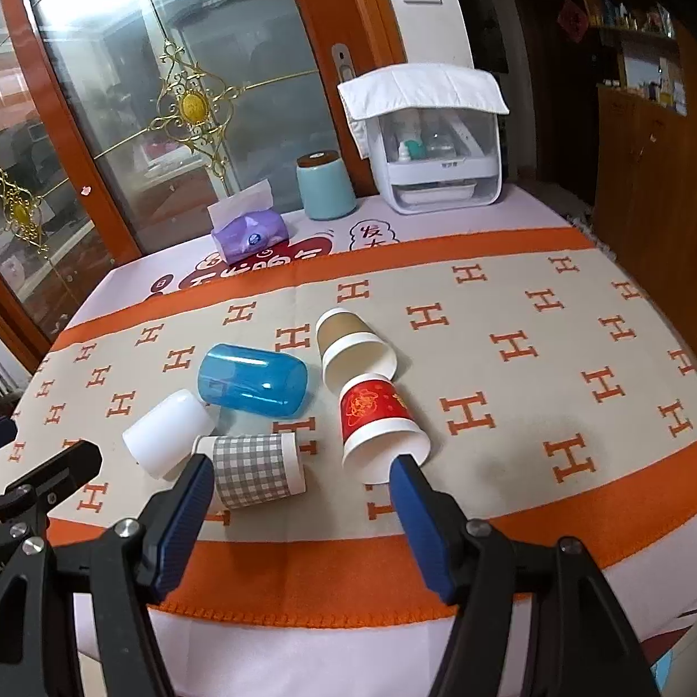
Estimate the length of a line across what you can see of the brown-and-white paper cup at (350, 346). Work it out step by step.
Actual span ≈ 5.9 cm
Endpoints: (320, 355), (381, 338)
Span in pixels = √((381 - 320)² + (355 - 338)²) = 63 px
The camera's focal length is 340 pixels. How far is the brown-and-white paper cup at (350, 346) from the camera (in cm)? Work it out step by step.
Depth = focal length · actual span / span in pixels = 340 · 5.9 / 63 = 31.8 cm
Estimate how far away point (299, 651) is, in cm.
19.7
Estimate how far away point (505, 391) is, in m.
0.300
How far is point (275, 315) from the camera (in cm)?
47.9
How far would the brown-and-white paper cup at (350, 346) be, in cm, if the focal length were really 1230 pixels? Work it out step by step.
Depth = focal length · actual span / span in pixels = 1230 · 5.9 / 63 = 115.2 cm
